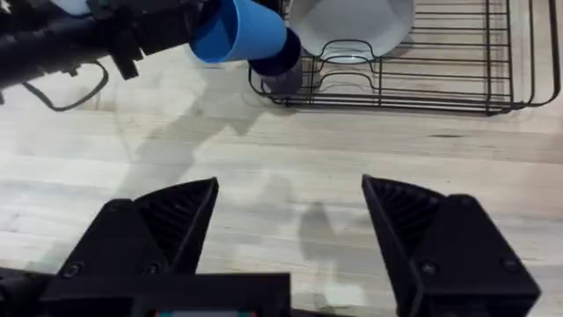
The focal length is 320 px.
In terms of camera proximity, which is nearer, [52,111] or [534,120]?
[534,120]

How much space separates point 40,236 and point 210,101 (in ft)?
1.246

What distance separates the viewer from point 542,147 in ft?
1.568

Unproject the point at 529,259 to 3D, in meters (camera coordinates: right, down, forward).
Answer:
(0.346, 0.150, 0.455)

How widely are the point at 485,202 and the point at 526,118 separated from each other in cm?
14.4

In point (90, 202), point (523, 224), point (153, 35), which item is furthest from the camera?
point (90, 202)

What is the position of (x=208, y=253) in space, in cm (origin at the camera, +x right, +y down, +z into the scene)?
(-12.4, 16.0, 51.7)

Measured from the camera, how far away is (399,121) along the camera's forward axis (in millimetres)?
514

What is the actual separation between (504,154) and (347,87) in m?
0.257

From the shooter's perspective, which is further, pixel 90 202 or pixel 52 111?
pixel 52 111

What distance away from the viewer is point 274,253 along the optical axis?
504 millimetres

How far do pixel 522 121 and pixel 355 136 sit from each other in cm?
24.9

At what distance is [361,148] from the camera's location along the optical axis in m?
0.514

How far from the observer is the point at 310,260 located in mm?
494

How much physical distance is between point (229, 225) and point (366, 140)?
26.0 centimetres

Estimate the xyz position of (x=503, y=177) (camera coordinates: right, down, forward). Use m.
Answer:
(0.325, 0.035, 0.478)

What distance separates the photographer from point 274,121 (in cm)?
54.3

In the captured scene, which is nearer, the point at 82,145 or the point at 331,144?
the point at 331,144

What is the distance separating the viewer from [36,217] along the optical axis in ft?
1.871

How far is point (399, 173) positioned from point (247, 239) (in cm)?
26.1

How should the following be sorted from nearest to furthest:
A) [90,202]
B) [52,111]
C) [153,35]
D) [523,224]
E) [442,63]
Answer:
[153,35]
[523,224]
[442,63]
[90,202]
[52,111]

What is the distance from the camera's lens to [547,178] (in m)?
0.470

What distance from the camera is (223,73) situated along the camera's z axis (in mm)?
573
